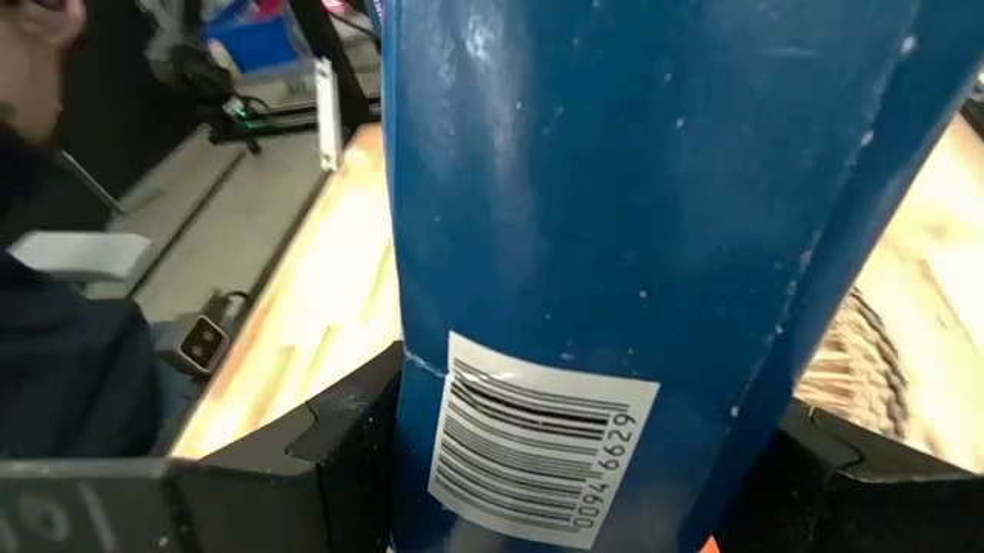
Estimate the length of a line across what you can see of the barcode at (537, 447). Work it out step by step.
Physical size ≈ 2.6 cm
Opposite edges: (438, 423), (625, 469)
Size in the image = √((625 − 438)² + (469 − 423)²) = 193 px
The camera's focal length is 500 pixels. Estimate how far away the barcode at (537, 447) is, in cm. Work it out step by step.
Distance = focal length × physical size ÷ size in the image = 500 × 2.6 ÷ 193 = 6.7 cm
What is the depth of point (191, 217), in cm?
253.0
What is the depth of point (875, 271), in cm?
42.0
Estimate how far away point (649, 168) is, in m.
0.05
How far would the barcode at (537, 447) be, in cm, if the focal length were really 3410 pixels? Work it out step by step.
Distance = focal length × physical size ÷ size in the image = 3410 × 2.6 ÷ 193 = 45.9 cm
